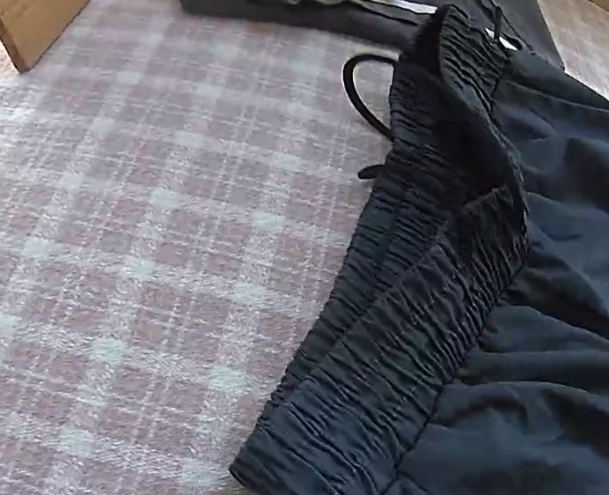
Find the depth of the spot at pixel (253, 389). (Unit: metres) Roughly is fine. ~0.21 metres
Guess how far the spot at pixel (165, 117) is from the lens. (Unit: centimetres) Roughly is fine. ~28 centimetres
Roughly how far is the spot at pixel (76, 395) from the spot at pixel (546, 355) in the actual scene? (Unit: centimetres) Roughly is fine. ~20 centimetres
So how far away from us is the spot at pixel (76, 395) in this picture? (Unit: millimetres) ~194 millimetres
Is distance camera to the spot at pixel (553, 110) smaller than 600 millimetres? yes
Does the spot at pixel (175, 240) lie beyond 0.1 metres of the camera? yes
